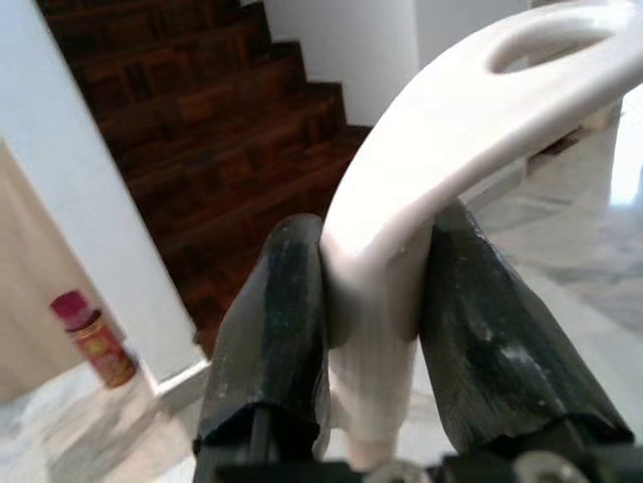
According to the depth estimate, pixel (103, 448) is 1.05 meters from the camera.
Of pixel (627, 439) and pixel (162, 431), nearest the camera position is pixel (627, 439).
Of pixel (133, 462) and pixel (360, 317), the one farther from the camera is pixel (133, 462).
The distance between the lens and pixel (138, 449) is 1.02 meters.
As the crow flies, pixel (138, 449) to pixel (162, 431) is 0.07 meters.
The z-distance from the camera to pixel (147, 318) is 0.95 meters.
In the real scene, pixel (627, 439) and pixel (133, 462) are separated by 1.16 meters, point to point.
